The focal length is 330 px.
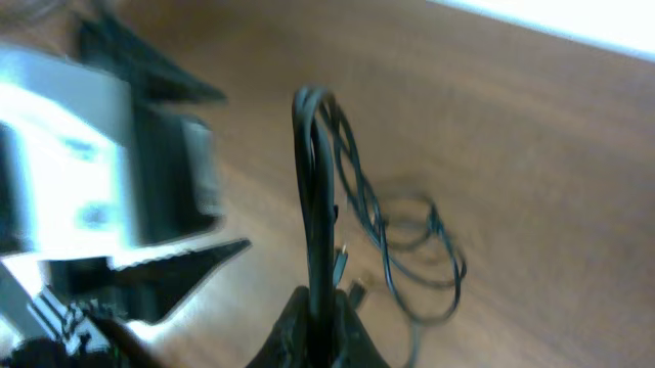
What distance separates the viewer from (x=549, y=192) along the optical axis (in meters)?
0.42

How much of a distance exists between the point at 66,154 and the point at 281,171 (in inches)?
16.86

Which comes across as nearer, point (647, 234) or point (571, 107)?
point (647, 234)

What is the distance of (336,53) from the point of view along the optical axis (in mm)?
563

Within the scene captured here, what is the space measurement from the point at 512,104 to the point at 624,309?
0.28 metres

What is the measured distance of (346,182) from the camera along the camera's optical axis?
486 mm

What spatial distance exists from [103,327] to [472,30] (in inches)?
28.54

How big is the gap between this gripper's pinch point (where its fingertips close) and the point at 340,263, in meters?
0.37

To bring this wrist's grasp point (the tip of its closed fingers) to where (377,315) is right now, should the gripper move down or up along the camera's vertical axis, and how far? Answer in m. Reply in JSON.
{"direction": "down", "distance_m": 0.135}

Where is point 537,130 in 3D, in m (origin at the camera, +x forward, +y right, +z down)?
(0.444, 0.287, -0.071)

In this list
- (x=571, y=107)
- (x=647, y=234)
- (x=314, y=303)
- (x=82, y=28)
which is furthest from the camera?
(x=571, y=107)

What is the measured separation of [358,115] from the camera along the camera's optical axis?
51.7cm

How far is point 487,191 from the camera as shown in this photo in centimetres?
43.6

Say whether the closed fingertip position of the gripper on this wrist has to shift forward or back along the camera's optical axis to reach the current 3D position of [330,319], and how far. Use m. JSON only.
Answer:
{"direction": "back", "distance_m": 0.017}

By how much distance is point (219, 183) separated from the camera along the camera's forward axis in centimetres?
54.2

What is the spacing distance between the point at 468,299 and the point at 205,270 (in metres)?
0.34

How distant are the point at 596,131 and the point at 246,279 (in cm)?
51.2

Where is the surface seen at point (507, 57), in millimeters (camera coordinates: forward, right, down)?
(485, 269, -184)

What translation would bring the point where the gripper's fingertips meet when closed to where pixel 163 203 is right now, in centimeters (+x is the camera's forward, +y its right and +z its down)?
(0.3, -4.7, -2.9)

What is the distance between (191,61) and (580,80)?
644mm

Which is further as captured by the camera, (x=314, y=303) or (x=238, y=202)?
(x=238, y=202)

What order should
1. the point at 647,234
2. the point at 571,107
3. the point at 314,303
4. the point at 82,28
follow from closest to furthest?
the point at 314,303 → the point at 82,28 → the point at 647,234 → the point at 571,107

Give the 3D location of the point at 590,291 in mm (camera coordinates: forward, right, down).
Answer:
(376, 304, 125)

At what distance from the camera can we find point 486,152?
17.77 inches

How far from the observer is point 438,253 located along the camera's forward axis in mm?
428

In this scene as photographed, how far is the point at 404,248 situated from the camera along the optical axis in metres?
0.44

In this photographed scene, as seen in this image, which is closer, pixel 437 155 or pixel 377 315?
pixel 377 315
